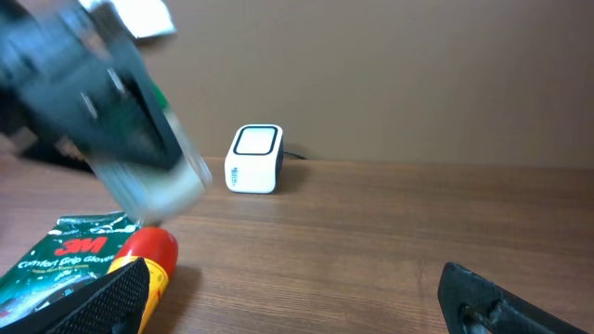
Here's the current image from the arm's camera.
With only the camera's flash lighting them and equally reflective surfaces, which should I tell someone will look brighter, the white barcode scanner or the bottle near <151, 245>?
the bottle
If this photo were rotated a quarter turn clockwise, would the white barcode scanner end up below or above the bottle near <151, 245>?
below
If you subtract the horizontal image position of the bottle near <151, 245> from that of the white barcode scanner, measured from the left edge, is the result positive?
yes
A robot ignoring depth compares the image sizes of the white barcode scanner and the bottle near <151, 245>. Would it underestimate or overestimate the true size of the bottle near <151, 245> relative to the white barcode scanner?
overestimate
